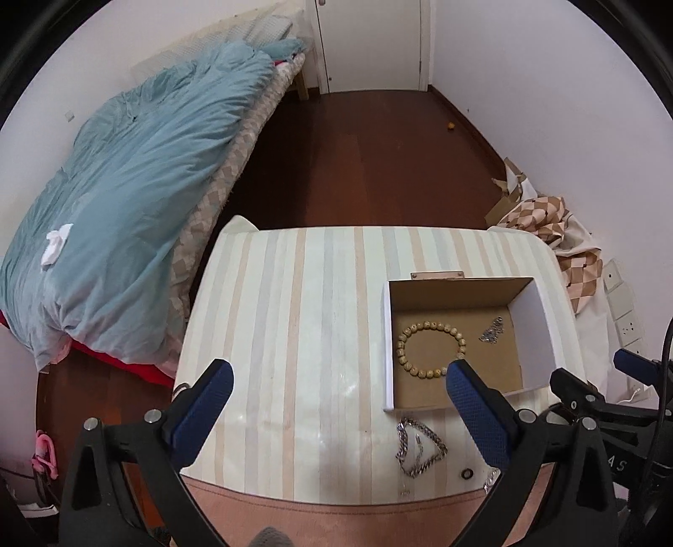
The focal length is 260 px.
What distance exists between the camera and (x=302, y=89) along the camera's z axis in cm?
163.5

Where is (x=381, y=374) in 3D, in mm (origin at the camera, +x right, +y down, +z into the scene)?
(47, 97, 270)

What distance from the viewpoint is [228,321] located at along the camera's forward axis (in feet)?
1.044

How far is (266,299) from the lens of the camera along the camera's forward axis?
32.9cm

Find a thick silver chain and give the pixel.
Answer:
(421,448)

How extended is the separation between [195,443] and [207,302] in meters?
0.304

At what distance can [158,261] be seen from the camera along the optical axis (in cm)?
31.3

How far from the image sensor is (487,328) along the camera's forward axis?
0.277 meters

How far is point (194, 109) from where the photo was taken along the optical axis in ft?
1.524

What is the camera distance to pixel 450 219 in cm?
94.6

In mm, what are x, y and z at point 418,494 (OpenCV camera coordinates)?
(85, 220, 196)

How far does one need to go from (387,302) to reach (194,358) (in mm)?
258

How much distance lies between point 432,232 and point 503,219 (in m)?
0.527

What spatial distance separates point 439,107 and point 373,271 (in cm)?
191.1

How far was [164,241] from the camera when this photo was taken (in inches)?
13.02

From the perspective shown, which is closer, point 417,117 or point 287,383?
point 287,383

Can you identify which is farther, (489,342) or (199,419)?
(489,342)

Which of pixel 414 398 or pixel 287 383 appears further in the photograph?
pixel 287 383
